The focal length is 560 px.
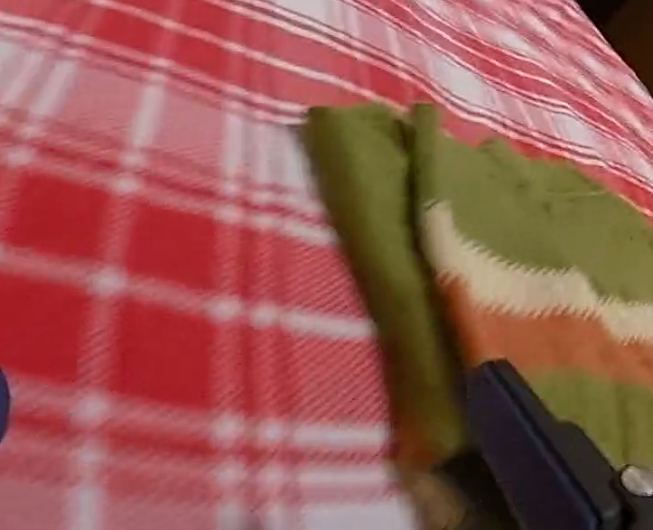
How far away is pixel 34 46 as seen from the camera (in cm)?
19.3

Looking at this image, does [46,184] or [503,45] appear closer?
[46,184]

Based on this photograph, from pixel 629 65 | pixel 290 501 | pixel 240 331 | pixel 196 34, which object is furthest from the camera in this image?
pixel 629 65

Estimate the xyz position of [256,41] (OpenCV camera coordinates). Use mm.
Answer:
(-37, -124, 287)

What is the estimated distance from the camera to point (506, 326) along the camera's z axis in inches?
8.32

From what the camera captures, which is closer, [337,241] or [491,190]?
[337,241]

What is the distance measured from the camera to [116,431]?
5.17 inches

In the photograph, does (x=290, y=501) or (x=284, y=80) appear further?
(x=284, y=80)

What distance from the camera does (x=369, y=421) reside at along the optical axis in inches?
7.03

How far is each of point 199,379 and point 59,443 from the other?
46 mm

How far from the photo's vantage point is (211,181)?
0.668 feet

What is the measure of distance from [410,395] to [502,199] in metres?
0.176

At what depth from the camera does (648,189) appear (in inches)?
21.30

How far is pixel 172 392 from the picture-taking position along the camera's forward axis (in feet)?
0.483

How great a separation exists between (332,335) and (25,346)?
0.334 feet

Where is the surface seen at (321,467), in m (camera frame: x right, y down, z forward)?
(0.000, 0.061, 0.159)

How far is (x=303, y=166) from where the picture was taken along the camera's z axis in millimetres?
240

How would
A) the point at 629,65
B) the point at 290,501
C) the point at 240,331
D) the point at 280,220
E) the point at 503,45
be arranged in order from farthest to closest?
the point at 629,65, the point at 503,45, the point at 280,220, the point at 240,331, the point at 290,501

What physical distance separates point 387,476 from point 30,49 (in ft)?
0.697

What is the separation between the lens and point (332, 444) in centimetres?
16.6

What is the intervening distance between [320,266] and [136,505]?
11.3 cm

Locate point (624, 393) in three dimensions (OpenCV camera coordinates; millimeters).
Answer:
(146, 65, 236)

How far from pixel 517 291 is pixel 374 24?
247 millimetres
